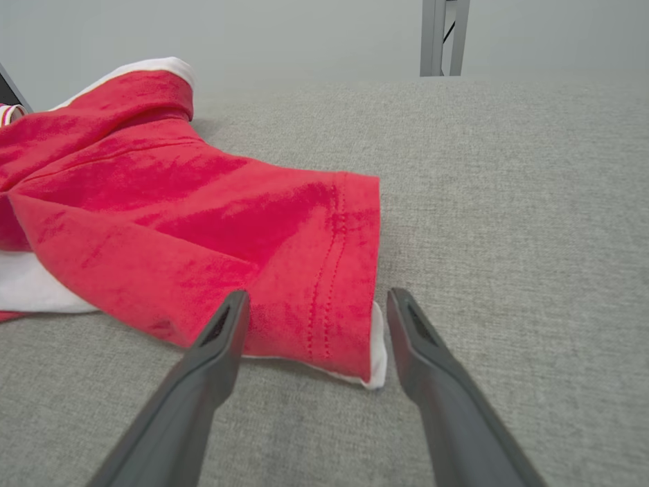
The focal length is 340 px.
The depth of the surface at (460,114) minus the depth of the surface at (288,323) comes out to 5.3in.
Relative to the camera, the shorts @ (181,222) sit at a depth of 6.3in.
Of the surface at (273,202) and the surface at (137,395), the one nearer the lens is the surface at (137,395).
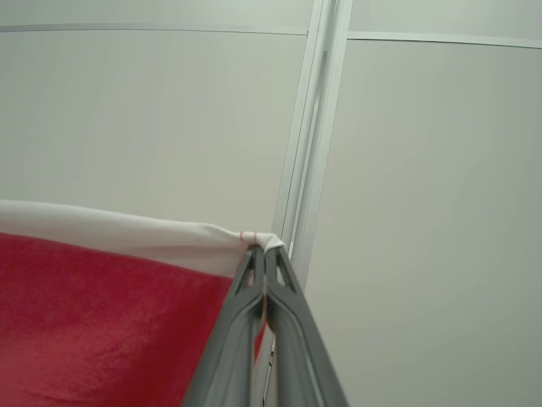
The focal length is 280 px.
The depth of the wall post @ (313,112) minus the depth of the surface at (353,375) comes out to 4.1in.
Relative to the camera, the surface at (501,375) sits at a depth of 14.6in.
Of the surface at (422,339) and the surface at (442,106), the one nearer the lens is the surface at (422,339).
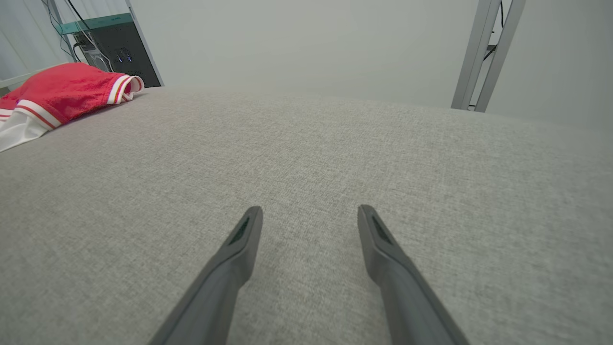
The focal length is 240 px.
The depth of the surface at (102,50) minus the depth of the grey metal post @ (480,51) comes out to 34.6in.
Relative to the camera, the surface at (77,149) sits at a depth of 8.7in.
Of the surface at (258,54) and the surface at (400,189), the one nearer the lens is the surface at (400,189).
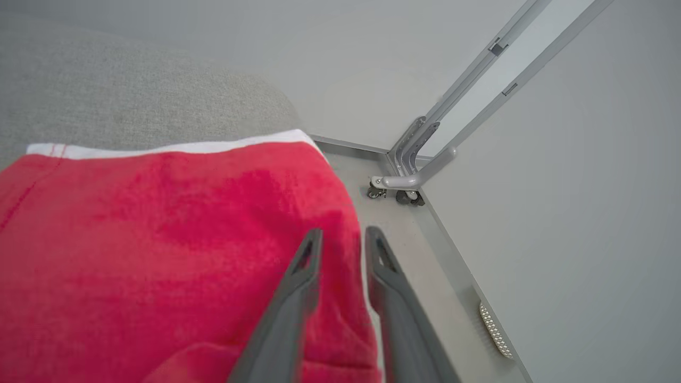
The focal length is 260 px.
The depth of the surface at (485,223) minus the depth of the surface at (138,64) comes out to 16.0in.
Relative to the camera, the surface at (579,161) sits at a depth of 19.2in.
Of the surface at (180,123) and the surface at (561,280), the one nearer the lens is the surface at (180,123).
